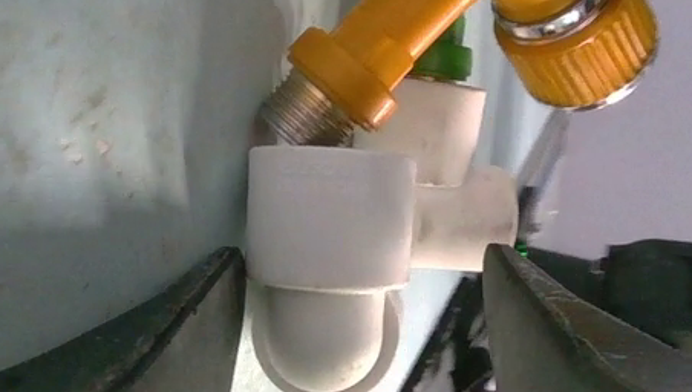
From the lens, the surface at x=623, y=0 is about 14.9 centimeters away.
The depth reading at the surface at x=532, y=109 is 50.5 centimeters.
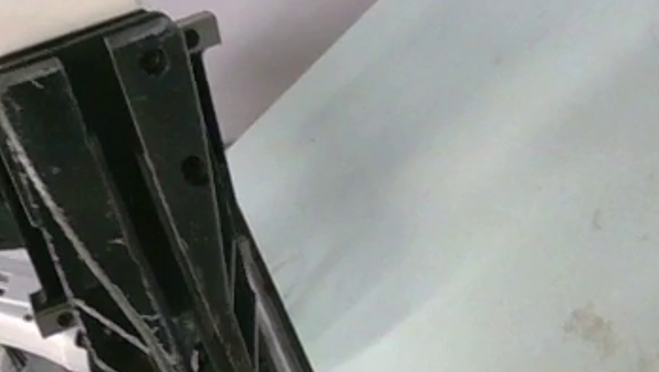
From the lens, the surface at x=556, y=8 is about 62.7 centimeters away.
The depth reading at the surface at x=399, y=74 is 69.8 centimeters.
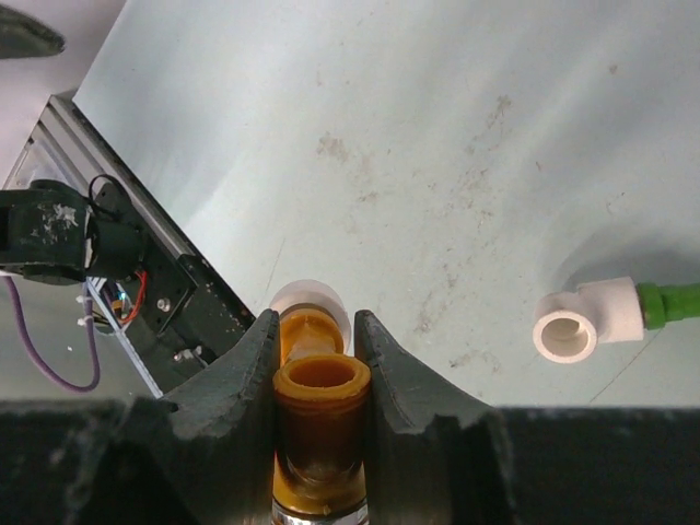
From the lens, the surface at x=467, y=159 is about 36.2 centimeters away.
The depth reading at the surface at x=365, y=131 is 40.4 centimeters.
